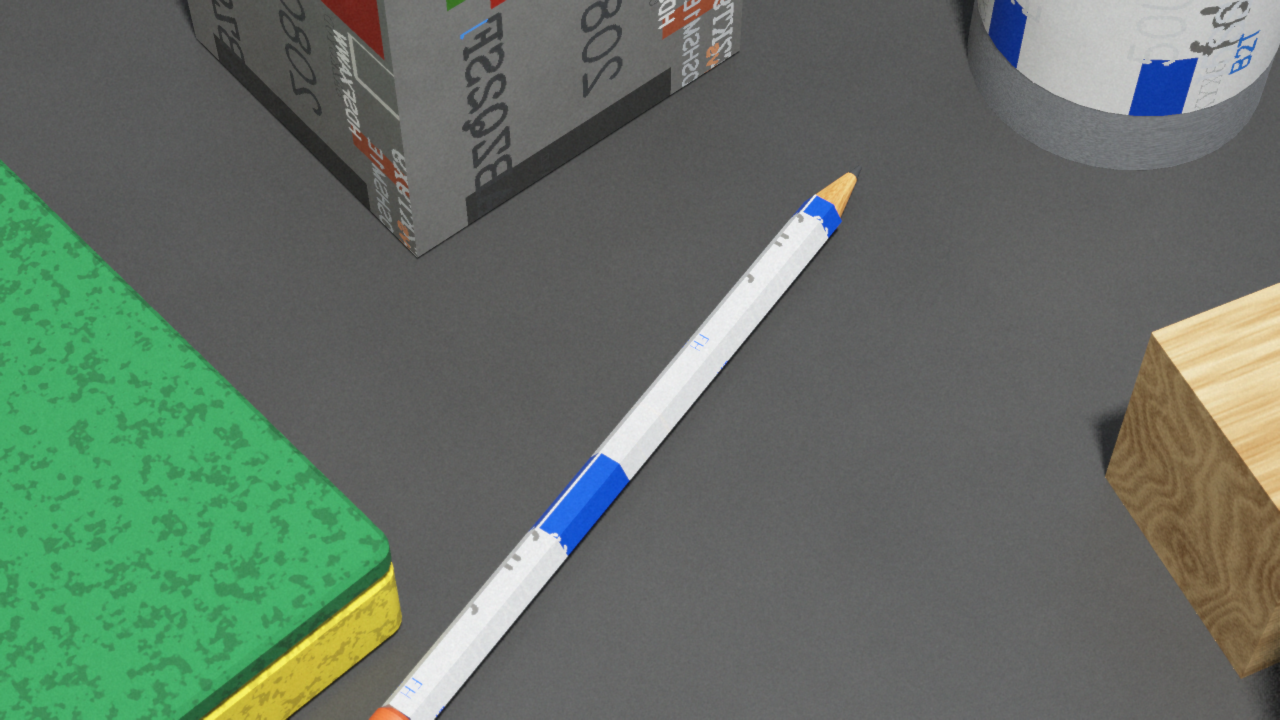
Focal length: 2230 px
Of the surface at column 100, row 615 and the surface at column 1099, row 54, the one with the larger depth is the surface at column 1099, row 54.
The distance from the camera to the surface at column 17, row 232 comes out to 367 millimeters.
Of the surface at column 202, row 308 and the surface at column 121, row 621, the more distant from the viewpoint is the surface at column 202, row 308.
Comparing how far the surface at column 223, row 556 and the surface at column 708, row 241 are from the camera, the farther is the surface at column 708, row 241.
